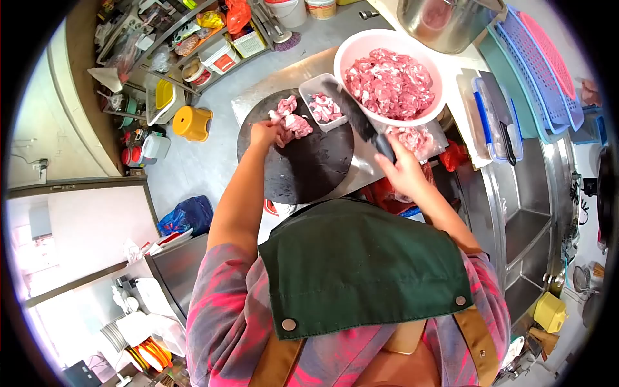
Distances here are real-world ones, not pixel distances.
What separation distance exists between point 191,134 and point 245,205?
54.38 inches

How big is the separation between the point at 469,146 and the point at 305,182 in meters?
0.519

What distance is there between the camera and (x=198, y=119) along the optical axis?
131.3 centimetres

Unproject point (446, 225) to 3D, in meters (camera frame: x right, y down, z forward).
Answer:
(0.245, 0.052, 0.298)

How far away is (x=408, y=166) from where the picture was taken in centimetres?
30.6

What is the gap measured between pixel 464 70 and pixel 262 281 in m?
0.797

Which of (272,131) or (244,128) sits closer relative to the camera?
(272,131)

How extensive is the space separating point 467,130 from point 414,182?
1.232ft

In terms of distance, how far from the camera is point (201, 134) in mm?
1372

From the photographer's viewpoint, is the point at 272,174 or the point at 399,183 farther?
the point at 272,174

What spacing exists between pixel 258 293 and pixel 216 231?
0.539ft

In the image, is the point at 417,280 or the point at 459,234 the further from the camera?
the point at 459,234

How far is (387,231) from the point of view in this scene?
23.5 cm

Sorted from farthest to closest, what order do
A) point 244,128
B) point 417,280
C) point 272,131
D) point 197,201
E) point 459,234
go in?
point 197,201
point 244,128
point 272,131
point 459,234
point 417,280

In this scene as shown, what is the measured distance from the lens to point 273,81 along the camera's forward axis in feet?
1.924

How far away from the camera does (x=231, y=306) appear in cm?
18.3

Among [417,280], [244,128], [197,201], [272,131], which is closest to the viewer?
[417,280]

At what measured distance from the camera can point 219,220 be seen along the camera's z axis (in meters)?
0.314

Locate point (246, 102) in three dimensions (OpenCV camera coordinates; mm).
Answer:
(-222, -324, 597)

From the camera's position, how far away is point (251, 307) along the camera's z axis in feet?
0.568

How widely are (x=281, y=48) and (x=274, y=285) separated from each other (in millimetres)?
1670

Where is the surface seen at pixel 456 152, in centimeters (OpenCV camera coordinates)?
(58.1, -17.8, 63.0)

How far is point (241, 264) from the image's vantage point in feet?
0.792
